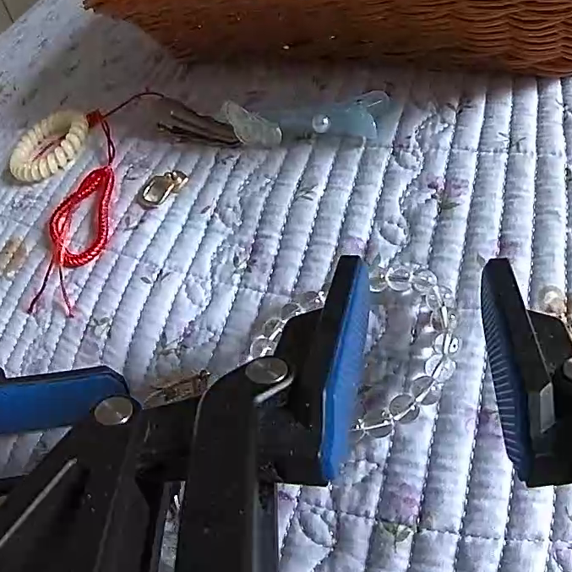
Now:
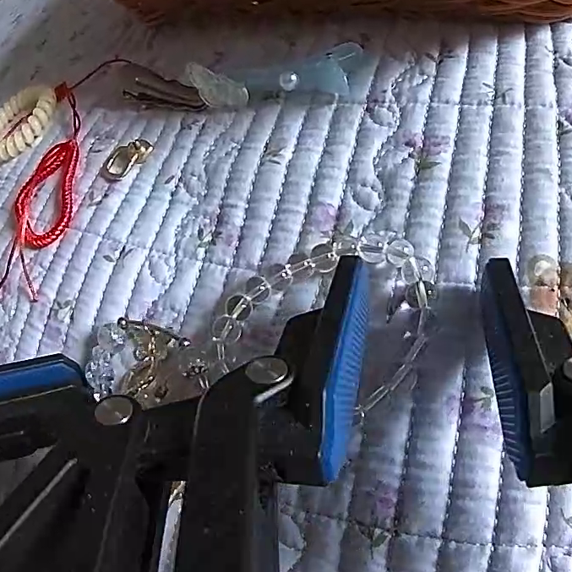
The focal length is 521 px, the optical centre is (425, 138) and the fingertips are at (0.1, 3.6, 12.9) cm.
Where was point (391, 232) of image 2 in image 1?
[416, 265]
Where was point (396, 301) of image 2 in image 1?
[420, 325]
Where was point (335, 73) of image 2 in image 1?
[364, 119]
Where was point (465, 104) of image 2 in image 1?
[483, 151]
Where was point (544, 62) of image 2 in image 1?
[554, 114]
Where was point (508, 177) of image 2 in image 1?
[521, 218]
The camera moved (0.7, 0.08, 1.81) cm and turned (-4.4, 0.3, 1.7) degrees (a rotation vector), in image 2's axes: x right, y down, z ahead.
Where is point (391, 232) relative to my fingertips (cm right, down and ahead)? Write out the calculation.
Match in image 1: (416, 265)
Lens distortion: small
Without the rotation = (416, 265) rotated by (4.4, -0.3, -1.7) degrees = (417, 224)
Disparity in x = 417 − 391 = 26 px
Pixels from centre = 417 − 425 = -8 px
Depth = (focal length × move right − pixels from centre × move ahead) / disparity = (521 × 0.7 − (-8) × 1.81) / 26 = (364.7 − (-14.48)) / 26 = 379.18 / 26 = 14.6 cm
Right of the camera = (x − centre x) × depth / focal length = (391 − 425) × 14.6 / 521 = -1.0 cm
Down from the camera = (y − centre y) × depth / focal length = (232 − 138) × 14.6 / 521 = 2.6 cm
Offset = (right, down, depth) − fingertips = (-1.0, 2.6, 14.6) − (0.1, 3.6, 12.9) = (-1.1, -1.0, 1.7) cm
Would the fingertips close on that exact spot? no
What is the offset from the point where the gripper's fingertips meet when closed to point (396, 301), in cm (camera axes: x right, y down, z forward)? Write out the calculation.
Match in image 1: (420, 325)
Lens distortion: too large to triangulate
Estimated depth ≈ 13.1 cm
Right of the camera ≈ -0.8 cm
Down from the camera ≈ 4.3 cm
Offset = (right, down, depth) − fingertips = (-0.8, 4.3, 13.1) − (0.1, 3.6, 12.9) = (-0.9, 0.7, 0.2) cm
Would the fingertips close on that exact spot? yes
